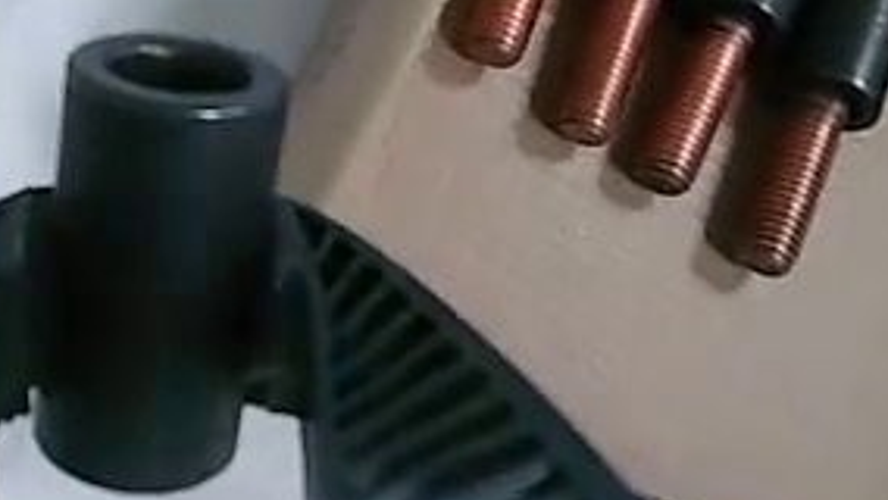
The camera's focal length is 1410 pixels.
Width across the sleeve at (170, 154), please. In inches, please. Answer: approximately 0.9 inches
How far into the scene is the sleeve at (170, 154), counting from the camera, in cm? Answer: approximately 11.9 centimetres
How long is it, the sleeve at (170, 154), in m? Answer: approximately 0.042 metres
